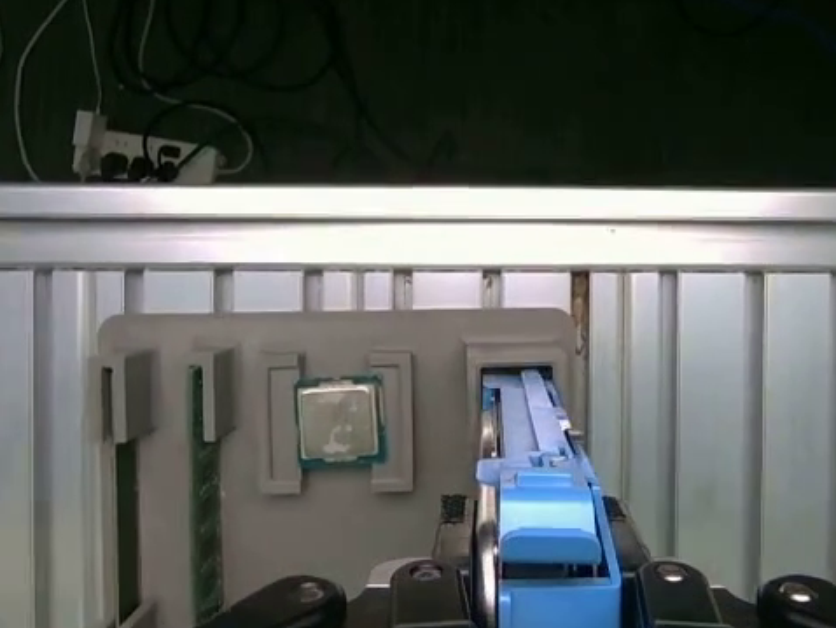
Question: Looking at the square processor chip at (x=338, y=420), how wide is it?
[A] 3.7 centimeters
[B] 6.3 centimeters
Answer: A

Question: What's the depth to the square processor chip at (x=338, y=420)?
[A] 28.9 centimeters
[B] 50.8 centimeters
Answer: A

